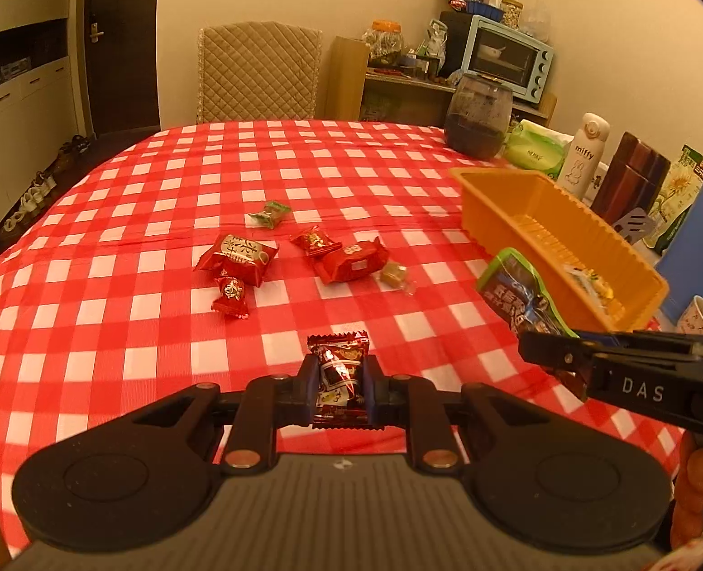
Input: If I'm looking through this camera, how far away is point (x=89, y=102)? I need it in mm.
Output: Roughly 1974 mm.
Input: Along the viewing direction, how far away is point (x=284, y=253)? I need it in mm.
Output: Point (x=284, y=253) sits about 316 mm away.
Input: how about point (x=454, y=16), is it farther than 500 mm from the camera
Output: yes
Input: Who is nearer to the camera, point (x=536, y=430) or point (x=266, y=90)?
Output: Point (x=536, y=430) sits closer.
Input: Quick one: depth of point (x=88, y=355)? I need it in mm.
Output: About 201 mm.
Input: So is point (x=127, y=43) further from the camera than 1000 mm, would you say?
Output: yes
